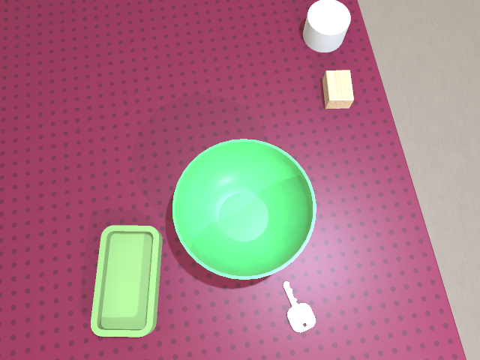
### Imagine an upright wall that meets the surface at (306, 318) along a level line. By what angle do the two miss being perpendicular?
Approximately 0 degrees

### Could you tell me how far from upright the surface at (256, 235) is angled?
Approximately 88 degrees

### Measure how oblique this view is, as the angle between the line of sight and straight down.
Approximately 17 degrees

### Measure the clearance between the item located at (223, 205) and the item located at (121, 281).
Approximately 33 mm

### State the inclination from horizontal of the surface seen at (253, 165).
Approximately 53 degrees

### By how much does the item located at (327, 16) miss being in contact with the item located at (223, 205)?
Approximately 177 mm

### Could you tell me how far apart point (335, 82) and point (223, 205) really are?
Approximately 207 mm

